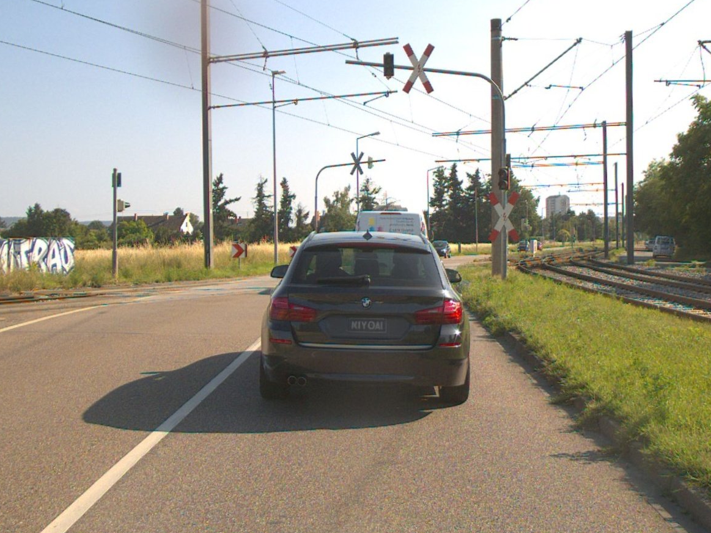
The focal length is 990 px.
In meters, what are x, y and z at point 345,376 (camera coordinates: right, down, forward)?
(-0.08, 0.83, 7.85)

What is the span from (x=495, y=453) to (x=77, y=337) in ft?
27.1

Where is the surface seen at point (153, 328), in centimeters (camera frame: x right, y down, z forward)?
(-302, 88, 1487)

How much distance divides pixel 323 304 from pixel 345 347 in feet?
1.20

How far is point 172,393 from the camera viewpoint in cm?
911

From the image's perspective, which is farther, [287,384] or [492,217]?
[492,217]

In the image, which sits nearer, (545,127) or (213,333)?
(213,333)

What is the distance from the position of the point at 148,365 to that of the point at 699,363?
18.9 feet

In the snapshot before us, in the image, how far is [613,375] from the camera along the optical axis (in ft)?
28.8

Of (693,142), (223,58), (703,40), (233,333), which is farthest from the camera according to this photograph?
(693,142)

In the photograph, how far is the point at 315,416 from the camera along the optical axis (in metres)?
8.10

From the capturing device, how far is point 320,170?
56032 mm

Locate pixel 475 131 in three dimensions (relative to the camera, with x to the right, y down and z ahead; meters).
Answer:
(6.99, -7.50, 57.35)

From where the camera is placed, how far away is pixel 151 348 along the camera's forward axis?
40.6 ft

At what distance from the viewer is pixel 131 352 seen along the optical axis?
12.0m

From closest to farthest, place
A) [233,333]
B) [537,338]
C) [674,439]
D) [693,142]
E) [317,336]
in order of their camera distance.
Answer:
[674,439] < [317,336] < [537,338] < [233,333] < [693,142]

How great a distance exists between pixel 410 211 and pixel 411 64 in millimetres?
4043

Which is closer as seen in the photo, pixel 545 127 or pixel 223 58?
pixel 223 58

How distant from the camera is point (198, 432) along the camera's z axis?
7.44 metres

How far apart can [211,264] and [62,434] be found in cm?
2829

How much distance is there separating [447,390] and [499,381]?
2.08 metres

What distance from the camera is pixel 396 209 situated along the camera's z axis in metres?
24.2

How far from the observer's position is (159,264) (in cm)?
3452
